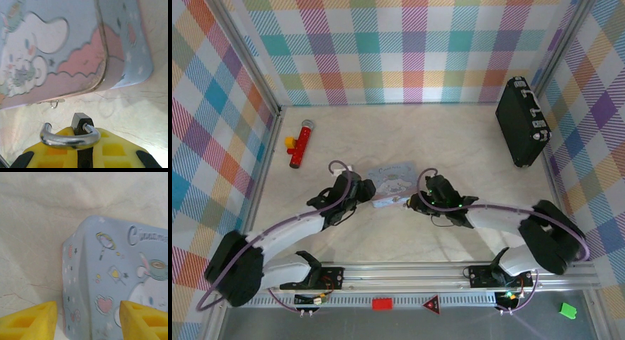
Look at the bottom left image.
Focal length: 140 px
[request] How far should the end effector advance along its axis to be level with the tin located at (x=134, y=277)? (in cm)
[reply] 4cm.
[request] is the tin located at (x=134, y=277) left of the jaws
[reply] No.
